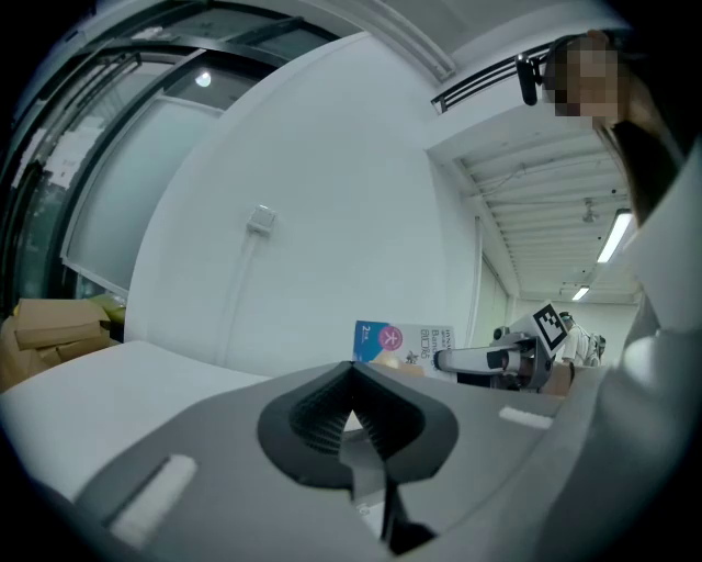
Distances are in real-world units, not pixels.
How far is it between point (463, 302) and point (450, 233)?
0.656m

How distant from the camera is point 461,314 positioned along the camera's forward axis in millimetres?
1350

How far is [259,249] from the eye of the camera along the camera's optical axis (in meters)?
0.537

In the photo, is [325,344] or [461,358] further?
[325,344]

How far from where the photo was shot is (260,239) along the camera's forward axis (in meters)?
0.539

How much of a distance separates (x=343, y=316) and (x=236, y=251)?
487mm

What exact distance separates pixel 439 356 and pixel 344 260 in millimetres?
593

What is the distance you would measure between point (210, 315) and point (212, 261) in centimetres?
17.8

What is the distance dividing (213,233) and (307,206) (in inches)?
14.35

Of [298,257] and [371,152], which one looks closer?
[298,257]

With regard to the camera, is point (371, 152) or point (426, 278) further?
point (426, 278)

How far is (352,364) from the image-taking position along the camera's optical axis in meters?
0.102

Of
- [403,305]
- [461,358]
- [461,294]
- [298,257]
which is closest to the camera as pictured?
[461,358]

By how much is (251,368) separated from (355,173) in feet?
3.185

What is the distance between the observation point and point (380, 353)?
0.545 ft

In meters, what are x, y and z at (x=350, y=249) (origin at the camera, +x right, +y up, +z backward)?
(-0.002, 0.134, -0.730)

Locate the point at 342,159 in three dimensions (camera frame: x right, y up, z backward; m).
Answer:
(-0.041, 0.598, -0.718)

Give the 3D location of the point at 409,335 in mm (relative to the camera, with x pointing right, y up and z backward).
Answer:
(67, -63, -177)

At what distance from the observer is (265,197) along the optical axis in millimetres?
544

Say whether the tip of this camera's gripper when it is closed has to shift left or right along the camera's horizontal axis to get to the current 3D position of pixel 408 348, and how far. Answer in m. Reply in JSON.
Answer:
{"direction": "right", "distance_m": 0.055}

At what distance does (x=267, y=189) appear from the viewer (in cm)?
54.4

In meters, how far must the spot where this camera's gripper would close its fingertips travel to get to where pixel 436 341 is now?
0.112

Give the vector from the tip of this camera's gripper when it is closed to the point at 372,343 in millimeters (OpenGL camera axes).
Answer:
(15, -15, -63)

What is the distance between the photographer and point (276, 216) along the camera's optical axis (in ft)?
1.865

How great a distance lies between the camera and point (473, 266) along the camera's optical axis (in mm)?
1560

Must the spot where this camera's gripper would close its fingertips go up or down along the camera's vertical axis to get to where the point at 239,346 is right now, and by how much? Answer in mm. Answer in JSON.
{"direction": "down", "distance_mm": 177}

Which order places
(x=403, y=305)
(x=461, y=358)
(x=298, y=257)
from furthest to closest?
(x=403, y=305) > (x=298, y=257) > (x=461, y=358)
